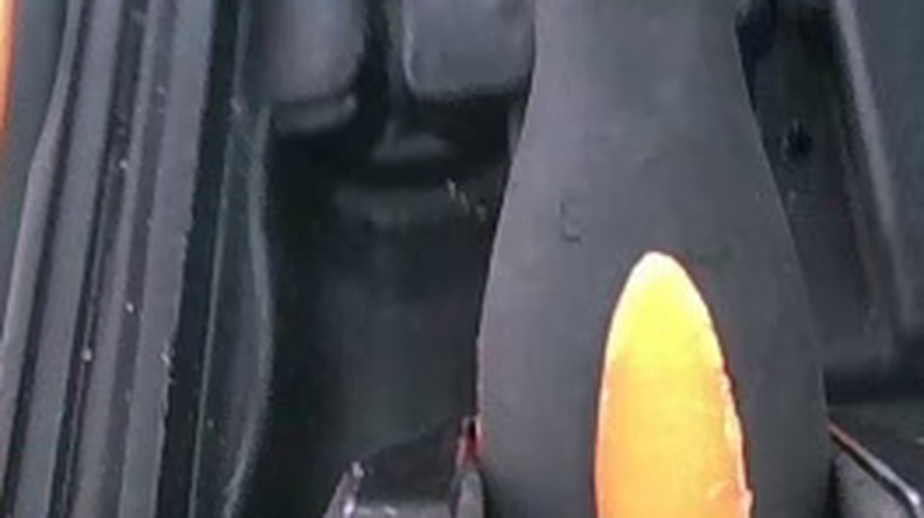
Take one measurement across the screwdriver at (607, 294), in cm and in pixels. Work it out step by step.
Real size ≈ 1.9 cm
Edge pixels: (488, 296), (807, 291)
Size in pixels = √((807 − 488)² + (296 − 291)²) = 319 px
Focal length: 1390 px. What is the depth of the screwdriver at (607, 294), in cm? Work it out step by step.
Depth = focal length × real size / size in pixels = 1390 × 1.9 / 319 = 8.3 cm
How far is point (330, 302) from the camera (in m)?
0.144
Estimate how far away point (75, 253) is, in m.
0.144
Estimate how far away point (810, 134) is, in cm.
14.0
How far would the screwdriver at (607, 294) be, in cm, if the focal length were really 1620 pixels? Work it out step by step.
Depth = focal length × real size / size in pixels = 1620 × 1.9 / 319 = 9.6 cm
